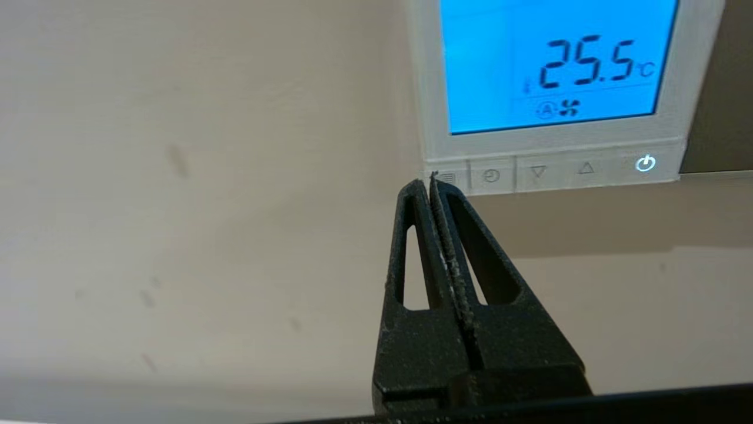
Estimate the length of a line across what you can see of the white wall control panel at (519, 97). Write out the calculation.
Actual size ≈ 8.1 cm
Opposite edges: (419, 97), (698, 97)
Size in pixels = 698 - 419 = 279 px
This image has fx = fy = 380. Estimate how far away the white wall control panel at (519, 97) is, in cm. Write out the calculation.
Depth = focal length × actual size / size in pixels = 380 × 8.1 / 279 = 11.0 cm
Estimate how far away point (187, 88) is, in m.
0.149
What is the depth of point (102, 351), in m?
0.252
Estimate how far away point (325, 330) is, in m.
0.208
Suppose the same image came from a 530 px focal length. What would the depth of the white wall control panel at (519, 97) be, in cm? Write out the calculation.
Depth = focal length × actual size / size in pixels = 530 × 8.1 / 279 = 15.4 cm
